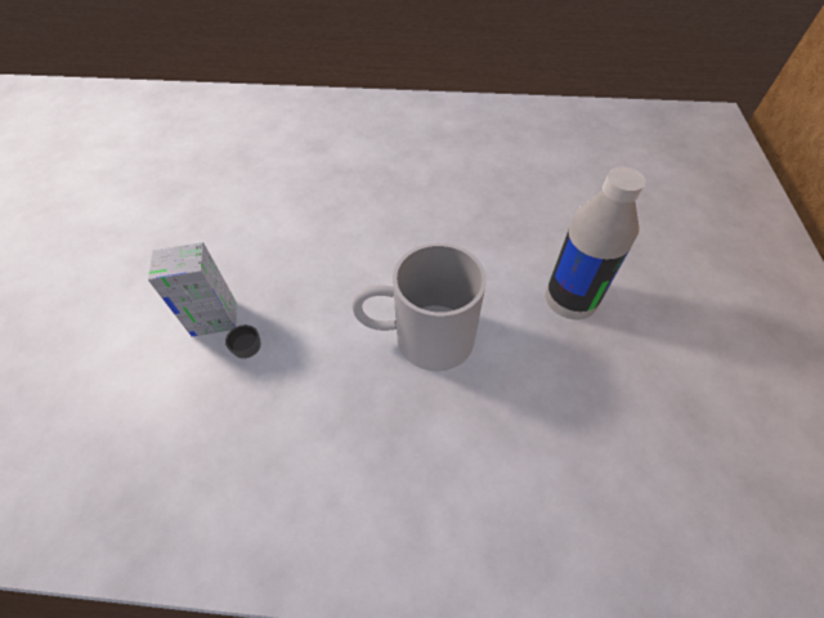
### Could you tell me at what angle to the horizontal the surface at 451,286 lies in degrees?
90 deg

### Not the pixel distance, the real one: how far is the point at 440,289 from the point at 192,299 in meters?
0.24m

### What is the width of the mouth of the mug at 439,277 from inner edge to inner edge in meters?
0.07m

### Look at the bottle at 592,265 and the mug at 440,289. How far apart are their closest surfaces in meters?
0.09m

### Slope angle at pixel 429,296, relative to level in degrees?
90 deg

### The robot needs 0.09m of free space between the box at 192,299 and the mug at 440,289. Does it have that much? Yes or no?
yes

